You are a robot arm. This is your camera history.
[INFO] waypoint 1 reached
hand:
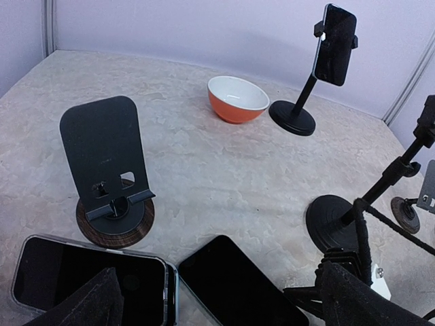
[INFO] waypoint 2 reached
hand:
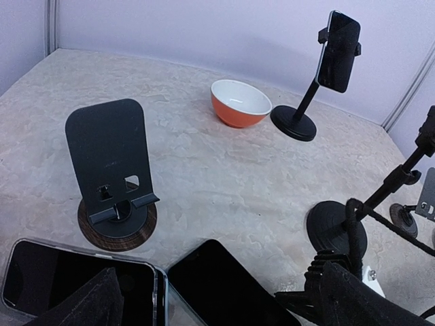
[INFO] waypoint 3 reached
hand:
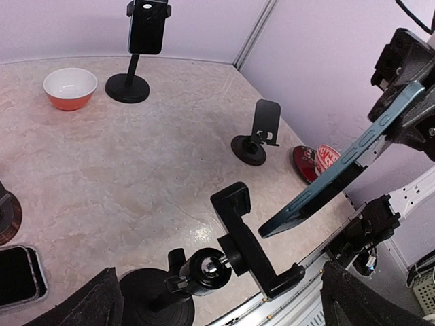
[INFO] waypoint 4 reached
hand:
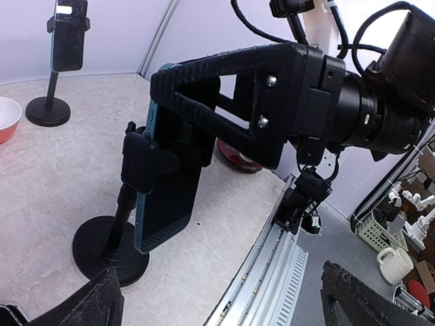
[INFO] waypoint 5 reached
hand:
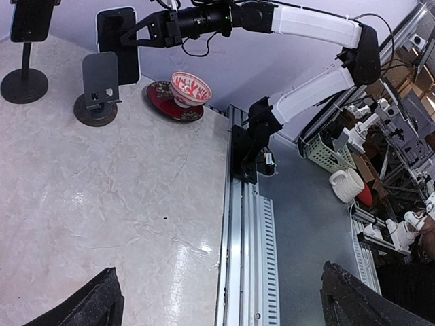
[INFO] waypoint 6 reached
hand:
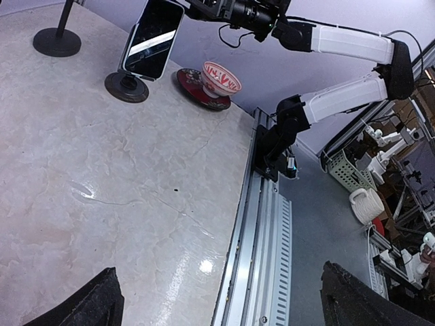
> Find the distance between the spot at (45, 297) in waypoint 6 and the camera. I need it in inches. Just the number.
6.5
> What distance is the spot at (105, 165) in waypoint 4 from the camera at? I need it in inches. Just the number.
16.9
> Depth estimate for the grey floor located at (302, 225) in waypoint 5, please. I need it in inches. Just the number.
22.3
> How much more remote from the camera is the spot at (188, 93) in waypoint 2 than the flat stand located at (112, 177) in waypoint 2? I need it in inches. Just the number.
11.5
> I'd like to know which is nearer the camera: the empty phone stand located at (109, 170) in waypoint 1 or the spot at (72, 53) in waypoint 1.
empty phone stand located at (109, 170) in waypoint 1
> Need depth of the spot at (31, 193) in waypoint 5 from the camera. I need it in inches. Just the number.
11.0
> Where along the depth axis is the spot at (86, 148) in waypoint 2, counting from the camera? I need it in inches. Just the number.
6.7
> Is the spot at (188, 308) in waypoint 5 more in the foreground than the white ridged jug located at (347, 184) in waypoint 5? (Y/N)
Y
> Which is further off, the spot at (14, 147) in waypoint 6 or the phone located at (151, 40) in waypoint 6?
phone located at (151, 40) in waypoint 6
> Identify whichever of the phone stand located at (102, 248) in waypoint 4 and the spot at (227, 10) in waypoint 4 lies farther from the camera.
spot at (227, 10) in waypoint 4
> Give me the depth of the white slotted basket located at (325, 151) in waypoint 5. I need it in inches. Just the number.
30.7
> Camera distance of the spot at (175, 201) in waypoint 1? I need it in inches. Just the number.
11.6
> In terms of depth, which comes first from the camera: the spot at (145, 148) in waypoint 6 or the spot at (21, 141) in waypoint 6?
spot at (21, 141) in waypoint 6
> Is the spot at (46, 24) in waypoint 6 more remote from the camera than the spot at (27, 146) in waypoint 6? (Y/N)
Y
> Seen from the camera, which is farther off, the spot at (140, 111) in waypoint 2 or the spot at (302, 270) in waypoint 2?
spot at (302, 270) in waypoint 2
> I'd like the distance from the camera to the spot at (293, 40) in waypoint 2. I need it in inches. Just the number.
22.7
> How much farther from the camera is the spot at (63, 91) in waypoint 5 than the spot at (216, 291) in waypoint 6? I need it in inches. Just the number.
5.9
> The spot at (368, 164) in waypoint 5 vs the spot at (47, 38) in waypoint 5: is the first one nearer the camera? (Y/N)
N
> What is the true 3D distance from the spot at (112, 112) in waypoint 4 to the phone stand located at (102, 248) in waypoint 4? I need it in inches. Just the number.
15.9
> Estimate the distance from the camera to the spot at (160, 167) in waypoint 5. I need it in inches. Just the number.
17.8
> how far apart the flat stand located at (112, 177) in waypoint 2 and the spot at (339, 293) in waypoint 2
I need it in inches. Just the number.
7.4
